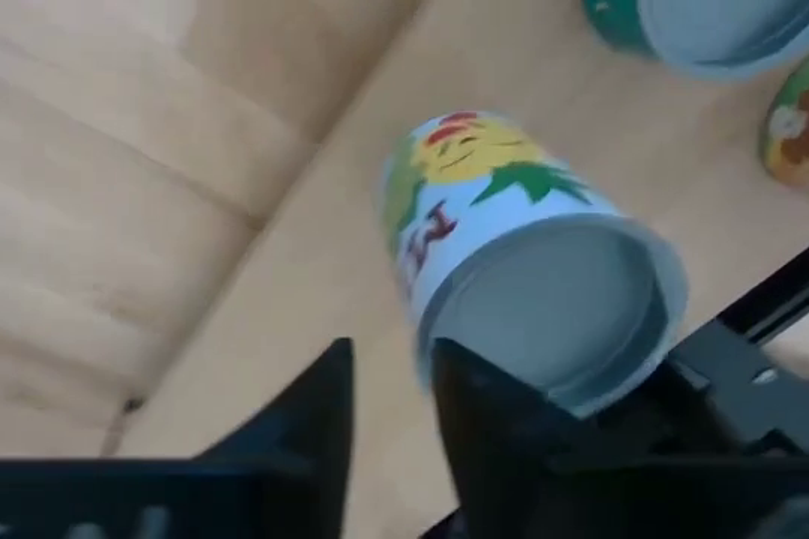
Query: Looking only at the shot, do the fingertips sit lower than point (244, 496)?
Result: No.
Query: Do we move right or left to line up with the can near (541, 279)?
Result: Right!
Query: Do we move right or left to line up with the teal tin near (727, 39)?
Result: Right!
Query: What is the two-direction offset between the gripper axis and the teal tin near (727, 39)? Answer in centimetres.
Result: Shift 9.7 cm right and 7.0 cm up.
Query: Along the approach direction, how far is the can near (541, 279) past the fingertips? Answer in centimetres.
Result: I'd say 1.8 cm.
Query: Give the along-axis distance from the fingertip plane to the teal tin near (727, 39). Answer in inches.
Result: 2.3 in along the approach axis.
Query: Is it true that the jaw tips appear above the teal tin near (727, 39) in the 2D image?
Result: No.
